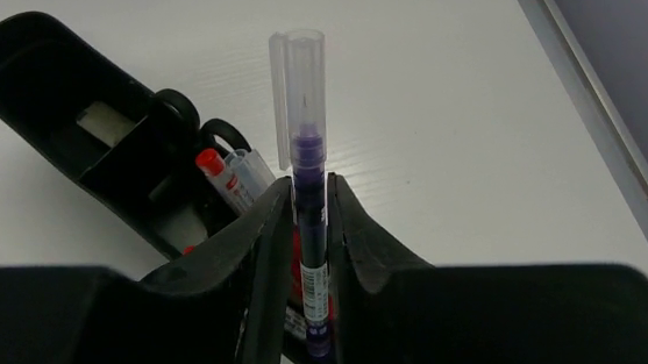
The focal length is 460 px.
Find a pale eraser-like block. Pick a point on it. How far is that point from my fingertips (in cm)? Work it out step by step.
Where the fingertips would meet: pixel (309, 187), depth ≈ 14.9 cm
Pale eraser-like block: pixel (100, 120), depth ≈ 28.0 cm
Ahead = object depth − fingertip depth = 28.0 − 14.9 = 13.1 cm
Right of the fingertips ≈ -13.3 cm
Down from the fingertips ≈ -2.4 cm
Straight-line distance = √(ahead² + right² + down²) = √(13.1² + (-13.3)² + (-2.4)²) = 18.8 cm
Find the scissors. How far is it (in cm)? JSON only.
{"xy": [187, 120], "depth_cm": 20.0}
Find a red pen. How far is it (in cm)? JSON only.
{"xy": [226, 172], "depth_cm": 17.2}
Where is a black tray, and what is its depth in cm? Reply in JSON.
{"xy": [22, 61], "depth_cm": 23.3}
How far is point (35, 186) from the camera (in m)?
0.282
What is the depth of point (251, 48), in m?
0.345
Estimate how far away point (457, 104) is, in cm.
34.9
